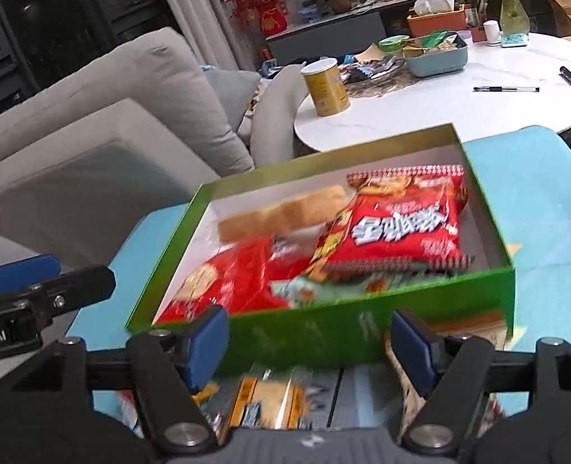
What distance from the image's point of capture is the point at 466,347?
85mm

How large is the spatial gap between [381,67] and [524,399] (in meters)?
0.949

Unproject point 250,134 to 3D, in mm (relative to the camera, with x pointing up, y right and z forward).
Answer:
(204, -74, 855)

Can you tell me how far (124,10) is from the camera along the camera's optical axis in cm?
181.1

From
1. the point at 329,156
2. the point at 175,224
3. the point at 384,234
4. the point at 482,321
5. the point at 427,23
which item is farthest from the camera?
the point at 427,23

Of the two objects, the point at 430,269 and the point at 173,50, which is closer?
the point at 430,269

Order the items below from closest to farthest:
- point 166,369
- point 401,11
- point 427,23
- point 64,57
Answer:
point 166,369 < point 427,23 < point 64,57 < point 401,11

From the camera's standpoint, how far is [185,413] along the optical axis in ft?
0.210

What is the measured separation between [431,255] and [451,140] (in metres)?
0.182

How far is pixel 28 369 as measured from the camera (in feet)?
0.239

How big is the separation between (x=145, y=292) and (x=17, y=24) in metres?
1.545

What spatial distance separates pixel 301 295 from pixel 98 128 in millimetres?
409

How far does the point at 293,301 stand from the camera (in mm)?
276

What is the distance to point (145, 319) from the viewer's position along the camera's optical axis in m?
0.316

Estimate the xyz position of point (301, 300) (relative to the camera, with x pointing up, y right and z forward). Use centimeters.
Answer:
(-4.6, 1.0, 27.6)

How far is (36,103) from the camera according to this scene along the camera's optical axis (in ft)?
2.027

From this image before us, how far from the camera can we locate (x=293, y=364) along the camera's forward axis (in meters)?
0.285

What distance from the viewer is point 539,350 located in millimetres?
76

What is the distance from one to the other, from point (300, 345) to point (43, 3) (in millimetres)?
1834

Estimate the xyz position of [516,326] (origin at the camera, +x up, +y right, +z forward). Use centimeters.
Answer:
(-6.7, 15.8, 25.0)

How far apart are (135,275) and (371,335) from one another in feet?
1.107

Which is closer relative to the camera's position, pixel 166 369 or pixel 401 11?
pixel 166 369

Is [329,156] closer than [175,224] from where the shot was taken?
Yes
